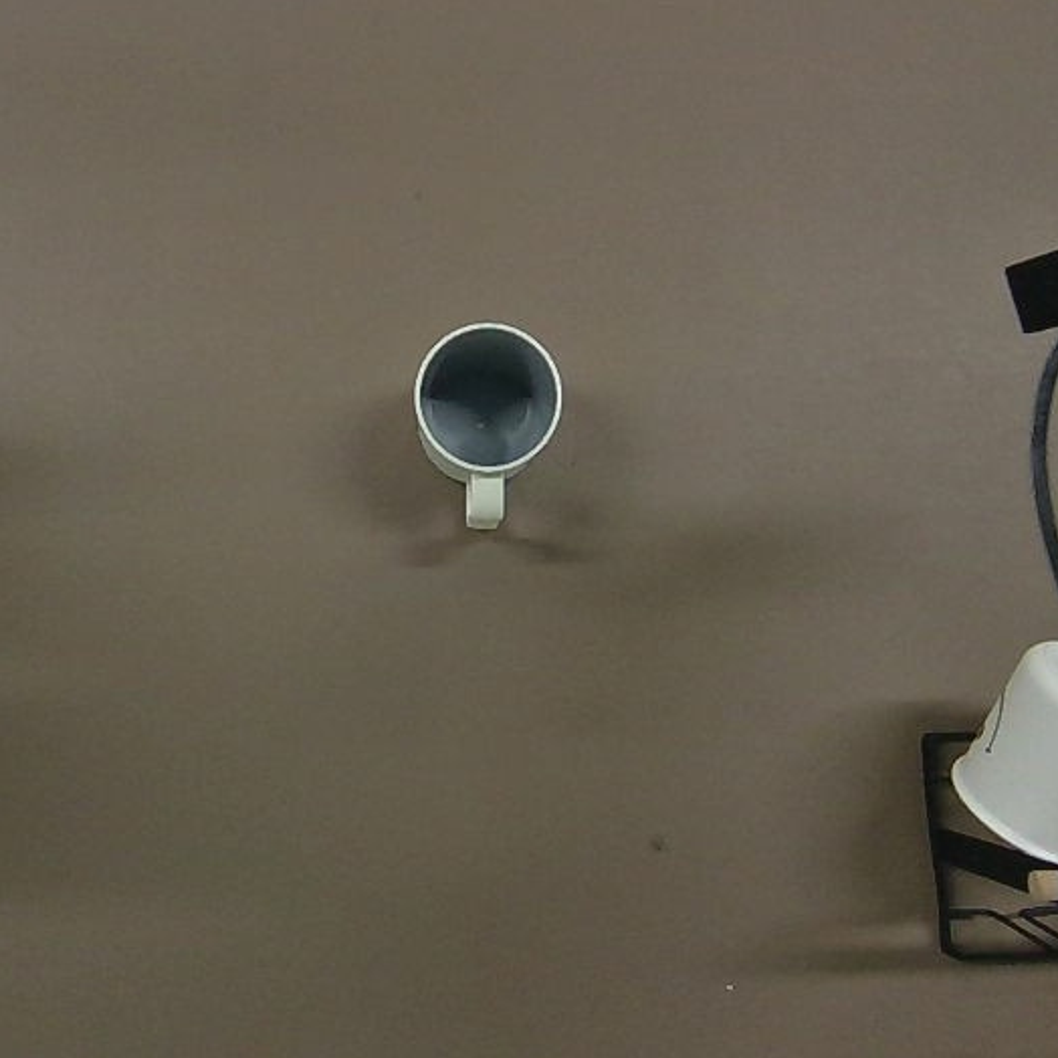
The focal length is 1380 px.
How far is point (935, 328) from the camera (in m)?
0.870
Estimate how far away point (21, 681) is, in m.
0.844
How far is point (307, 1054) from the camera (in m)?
0.817
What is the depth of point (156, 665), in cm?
84.5
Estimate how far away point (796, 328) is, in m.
0.873
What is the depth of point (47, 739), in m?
0.843
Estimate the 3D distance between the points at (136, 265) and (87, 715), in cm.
28.3
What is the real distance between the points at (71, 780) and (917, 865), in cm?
51.4
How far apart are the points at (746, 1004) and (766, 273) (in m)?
0.446
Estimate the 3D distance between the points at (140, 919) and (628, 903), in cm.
29.5
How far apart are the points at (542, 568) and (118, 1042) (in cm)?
37.9
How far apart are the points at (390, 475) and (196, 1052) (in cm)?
36.3
